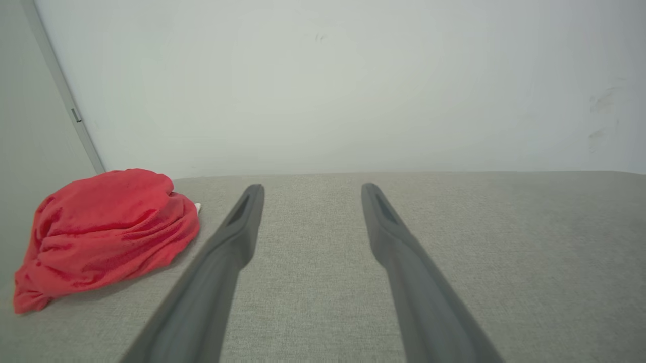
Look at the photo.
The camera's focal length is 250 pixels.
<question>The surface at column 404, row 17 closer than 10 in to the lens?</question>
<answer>Nope.</answer>
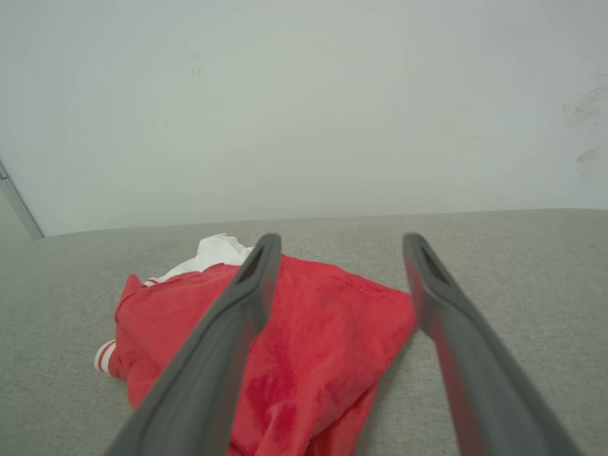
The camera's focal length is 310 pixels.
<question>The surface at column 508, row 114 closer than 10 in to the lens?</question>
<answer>Nope.</answer>
